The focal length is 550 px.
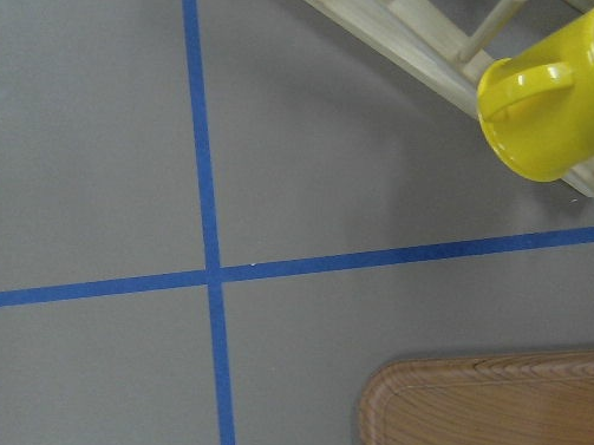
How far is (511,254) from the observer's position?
363 mm

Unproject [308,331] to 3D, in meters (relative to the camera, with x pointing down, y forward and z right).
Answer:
(0.072, 0.364, 0.008)

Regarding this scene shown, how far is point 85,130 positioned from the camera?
0.375 metres

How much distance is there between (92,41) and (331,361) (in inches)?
10.80

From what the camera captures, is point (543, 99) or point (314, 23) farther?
point (314, 23)

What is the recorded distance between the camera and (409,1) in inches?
12.19

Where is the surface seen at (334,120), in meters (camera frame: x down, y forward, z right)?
(-0.069, 0.370, 0.026)

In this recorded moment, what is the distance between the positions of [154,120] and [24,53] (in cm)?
10.6

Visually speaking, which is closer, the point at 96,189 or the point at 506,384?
the point at 506,384

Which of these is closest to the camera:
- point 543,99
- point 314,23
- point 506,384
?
point 543,99

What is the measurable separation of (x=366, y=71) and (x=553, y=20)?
12.8cm

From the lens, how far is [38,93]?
0.378m

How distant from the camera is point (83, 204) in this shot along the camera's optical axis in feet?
1.222

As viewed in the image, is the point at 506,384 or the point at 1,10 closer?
the point at 506,384

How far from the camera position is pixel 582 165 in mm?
338

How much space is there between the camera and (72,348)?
1.206ft

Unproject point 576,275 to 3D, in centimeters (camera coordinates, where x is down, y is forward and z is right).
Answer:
(3.5, 36.1, 18.2)

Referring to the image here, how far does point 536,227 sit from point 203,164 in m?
0.225

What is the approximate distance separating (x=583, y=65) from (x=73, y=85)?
1.031 ft

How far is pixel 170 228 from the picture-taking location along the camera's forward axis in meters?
0.370

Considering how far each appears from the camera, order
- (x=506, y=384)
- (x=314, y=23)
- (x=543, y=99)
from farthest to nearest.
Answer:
(x=314, y=23) > (x=506, y=384) > (x=543, y=99)

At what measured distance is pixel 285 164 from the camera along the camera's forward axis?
0.370 meters

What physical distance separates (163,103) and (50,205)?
0.105m
